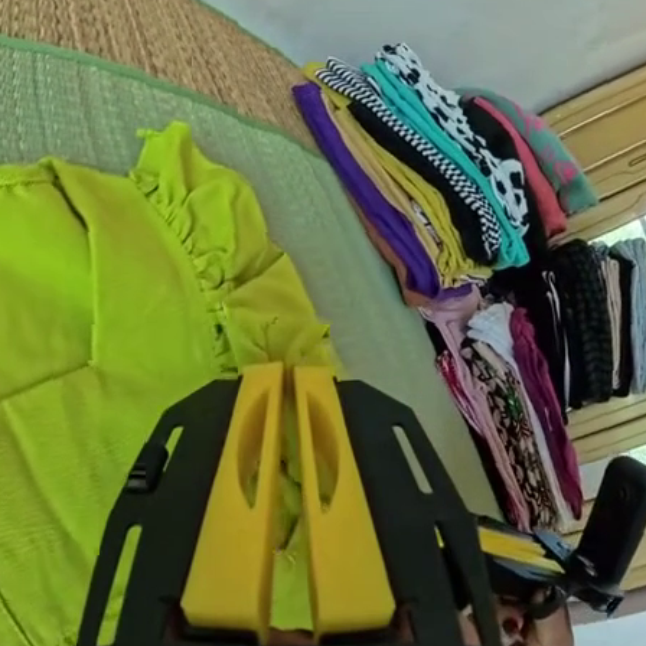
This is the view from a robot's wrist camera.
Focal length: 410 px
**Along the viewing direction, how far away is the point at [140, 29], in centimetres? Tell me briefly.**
31.4 cm or so.

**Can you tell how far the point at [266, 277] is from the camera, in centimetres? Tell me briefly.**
Around 27.3 cm.

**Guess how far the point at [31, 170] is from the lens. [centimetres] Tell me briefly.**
15.3 cm from the camera.

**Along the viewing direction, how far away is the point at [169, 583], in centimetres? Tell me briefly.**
Around 5.7 cm.

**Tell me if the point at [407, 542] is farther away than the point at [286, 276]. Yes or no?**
No.

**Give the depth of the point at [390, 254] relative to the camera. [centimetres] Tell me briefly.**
Roughly 54.3 cm from the viewpoint.

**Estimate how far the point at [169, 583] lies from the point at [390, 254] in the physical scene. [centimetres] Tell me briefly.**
About 51.9 cm.

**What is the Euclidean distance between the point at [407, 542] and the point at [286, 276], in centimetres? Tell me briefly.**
I'd say 25.4 cm.

